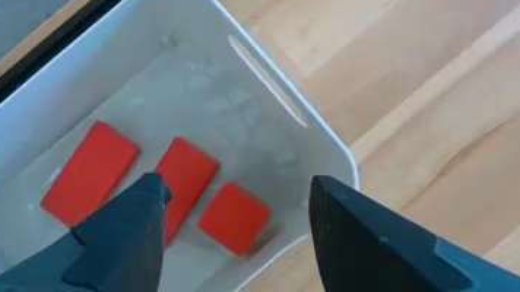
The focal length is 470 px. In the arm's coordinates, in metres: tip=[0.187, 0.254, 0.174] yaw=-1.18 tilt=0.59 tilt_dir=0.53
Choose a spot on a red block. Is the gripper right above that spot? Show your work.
Red block: at (101, 159)
Where the gripper would land: (242, 217)
Error right in the picture ≈ -0.081 m
Error up in the picture ≈ 0.034 m
Picture right, in the arm's axes = (cos(yaw), sin(yaw)) = (cos(-1.18), sin(-1.18)) = (0.381, -0.925)
Picture up, in the arm's axes = (-sin(yaw), cos(yaw)) = (0.925, 0.381)
Move = error right × picture right + error up × picture up = -0.081 × (0.381, -0.925) + 0.034 × (0.925, 0.381) = (0.001, 0.088) m
Target = tip + move = (0.187, 0.254) + (0.001, 0.088) = (0.188, 0.342) m
Length of the move = √(0.001² + 0.088²) = 0.088 m
Lined up (within 0.02 m)? 0.088 ≥ 0.02, so no
